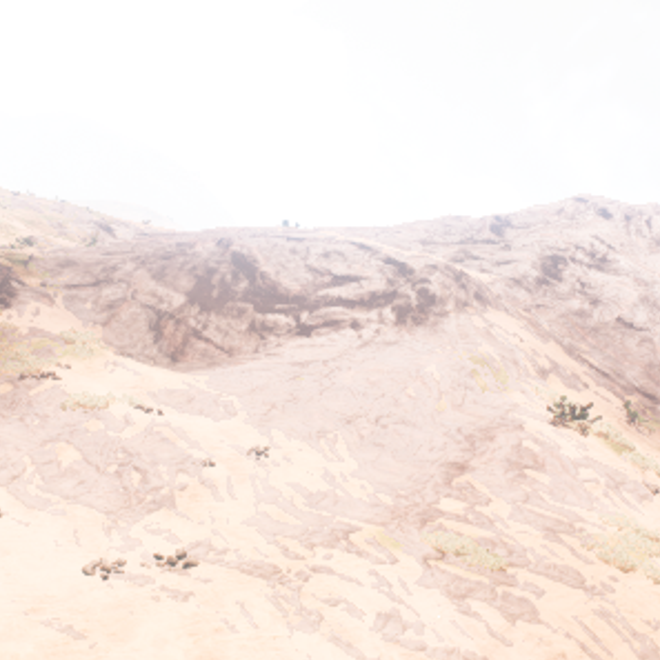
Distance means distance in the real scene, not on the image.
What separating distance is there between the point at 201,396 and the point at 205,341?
6.32 m

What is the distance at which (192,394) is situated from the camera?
1784 cm

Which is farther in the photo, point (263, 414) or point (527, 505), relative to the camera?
point (263, 414)

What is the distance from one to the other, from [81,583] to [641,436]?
17248 mm

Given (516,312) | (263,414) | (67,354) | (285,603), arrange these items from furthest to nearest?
(516,312) → (67,354) → (263,414) → (285,603)

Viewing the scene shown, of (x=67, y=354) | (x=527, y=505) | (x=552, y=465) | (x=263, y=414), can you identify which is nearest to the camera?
(x=527, y=505)

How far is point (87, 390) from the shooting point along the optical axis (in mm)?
15993

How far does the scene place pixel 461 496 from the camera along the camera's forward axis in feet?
45.4

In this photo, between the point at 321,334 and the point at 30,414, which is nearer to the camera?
the point at 30,414

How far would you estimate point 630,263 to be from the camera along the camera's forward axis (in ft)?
112

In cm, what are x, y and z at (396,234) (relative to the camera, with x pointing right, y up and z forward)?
(356, 544, 3986)

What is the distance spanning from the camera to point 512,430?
16.9 meters

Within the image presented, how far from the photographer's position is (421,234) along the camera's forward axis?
3916cm

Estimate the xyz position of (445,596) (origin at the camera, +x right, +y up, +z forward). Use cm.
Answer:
(150, -356, 1010)

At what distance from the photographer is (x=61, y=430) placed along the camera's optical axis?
13.7 metres

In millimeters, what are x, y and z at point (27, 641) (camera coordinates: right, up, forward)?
(-3069, -3111, 7185)

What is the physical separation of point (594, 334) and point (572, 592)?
2003cm

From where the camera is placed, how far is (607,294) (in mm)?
32056

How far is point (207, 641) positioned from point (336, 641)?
5.01 feet

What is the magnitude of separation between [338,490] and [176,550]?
4.24 m

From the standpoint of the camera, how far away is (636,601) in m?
11.1

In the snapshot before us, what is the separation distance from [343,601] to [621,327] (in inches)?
931

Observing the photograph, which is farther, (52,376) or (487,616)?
(52,376)
